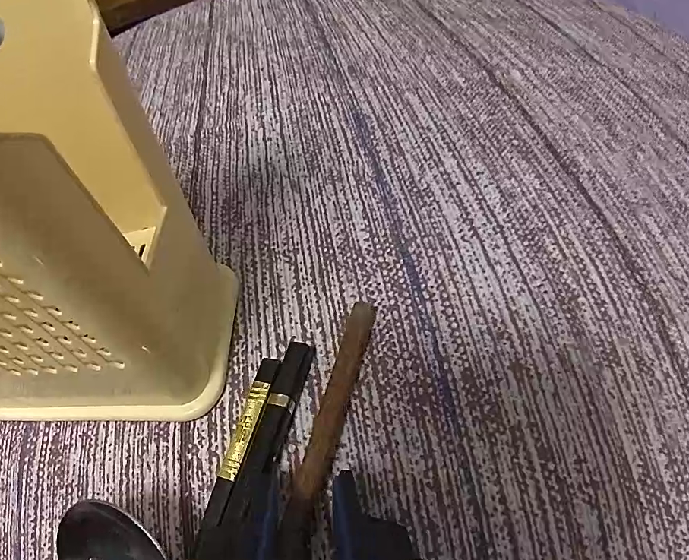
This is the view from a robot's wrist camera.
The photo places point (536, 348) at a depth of 14 cm.
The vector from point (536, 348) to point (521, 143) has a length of 11 cm.
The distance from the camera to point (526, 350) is 14 cm.
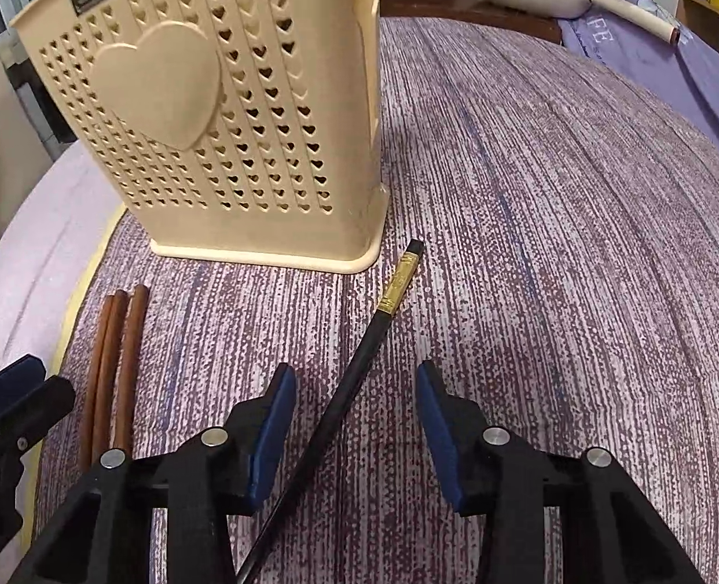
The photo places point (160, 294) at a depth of 16 cm.
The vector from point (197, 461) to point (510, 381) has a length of 11 cm.
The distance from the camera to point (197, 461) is 7 cm.
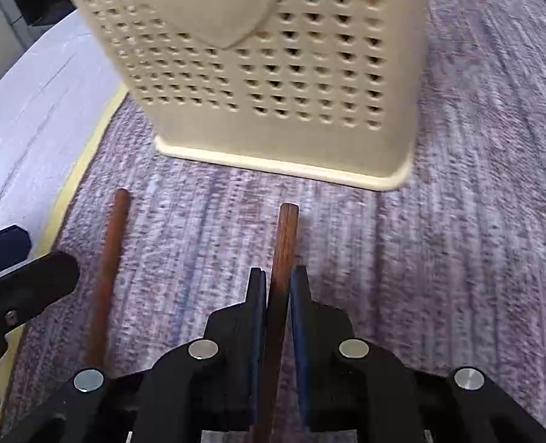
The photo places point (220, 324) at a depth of 9 cm.
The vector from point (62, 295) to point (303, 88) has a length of 12 cm.
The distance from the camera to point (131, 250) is 16 cm.
